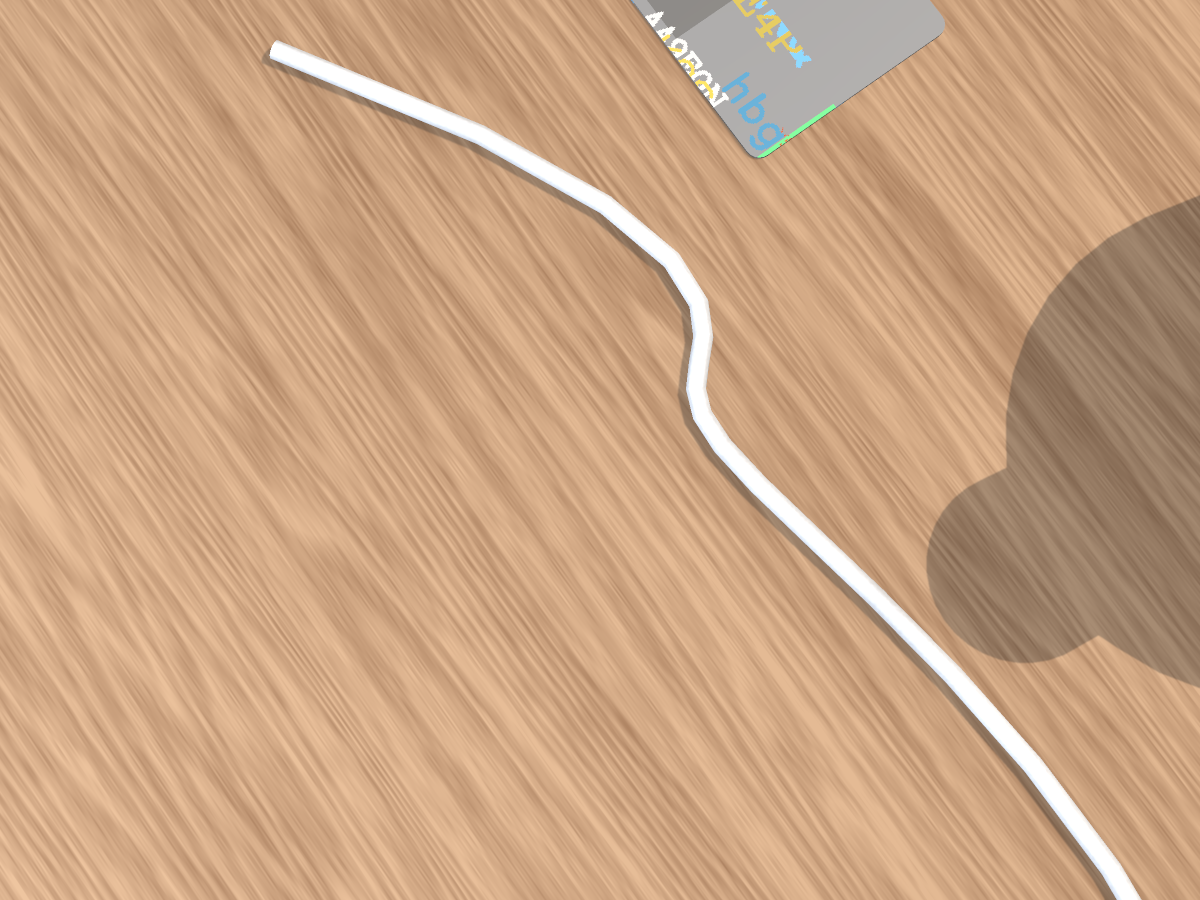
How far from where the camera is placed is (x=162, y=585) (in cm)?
38.2

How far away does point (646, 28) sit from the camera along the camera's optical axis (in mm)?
402

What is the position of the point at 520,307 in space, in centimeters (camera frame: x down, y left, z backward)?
(-3.1, 1.7, -39.1)

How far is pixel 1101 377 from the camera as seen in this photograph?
15.33 inches

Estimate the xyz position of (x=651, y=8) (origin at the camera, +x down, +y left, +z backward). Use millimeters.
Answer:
(-98, -11, -401)

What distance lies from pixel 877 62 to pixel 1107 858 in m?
0.18

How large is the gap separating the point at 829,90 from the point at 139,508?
176mm

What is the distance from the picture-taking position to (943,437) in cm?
38.7

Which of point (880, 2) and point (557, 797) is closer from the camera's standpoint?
point (557, 797)

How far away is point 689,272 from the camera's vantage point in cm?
38.9

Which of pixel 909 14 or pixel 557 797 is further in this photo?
pixel 909 14

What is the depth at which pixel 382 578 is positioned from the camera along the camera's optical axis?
1.254 ft

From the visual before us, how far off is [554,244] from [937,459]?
95mm

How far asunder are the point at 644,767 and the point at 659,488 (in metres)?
0.06

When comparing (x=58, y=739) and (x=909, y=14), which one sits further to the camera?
(x=909, y=14)

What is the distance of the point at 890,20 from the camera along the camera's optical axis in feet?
1.32

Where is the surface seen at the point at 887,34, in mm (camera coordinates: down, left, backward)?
(-92, -64, -401)

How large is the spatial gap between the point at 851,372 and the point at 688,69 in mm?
77

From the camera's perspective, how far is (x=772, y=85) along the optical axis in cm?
39.9

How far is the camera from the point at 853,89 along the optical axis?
399mm

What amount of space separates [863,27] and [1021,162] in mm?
46
